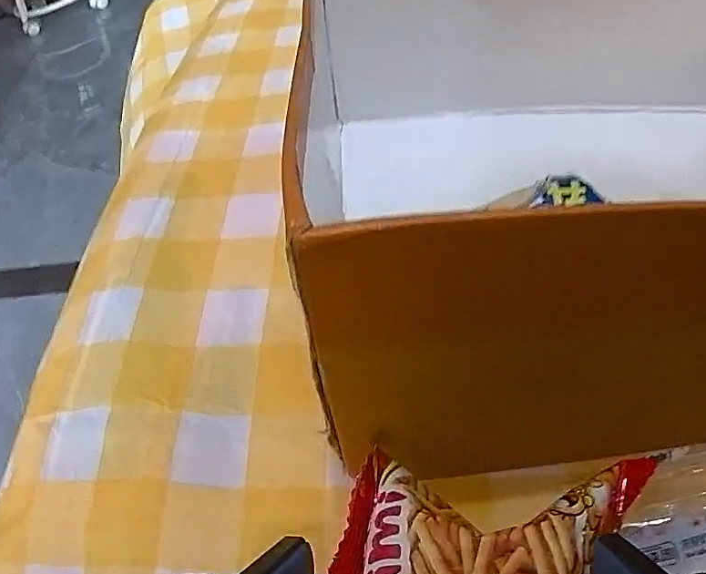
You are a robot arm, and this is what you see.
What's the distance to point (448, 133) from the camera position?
349 millimetres

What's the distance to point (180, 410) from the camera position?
250 millimetres

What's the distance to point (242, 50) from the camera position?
443 millimetres

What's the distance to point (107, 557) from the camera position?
211 millimetres

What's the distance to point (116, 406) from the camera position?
253 millimetres

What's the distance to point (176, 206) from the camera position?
332 millimetres

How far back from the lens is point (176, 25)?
610 millimetres

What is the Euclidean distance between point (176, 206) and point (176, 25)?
361 millimetres

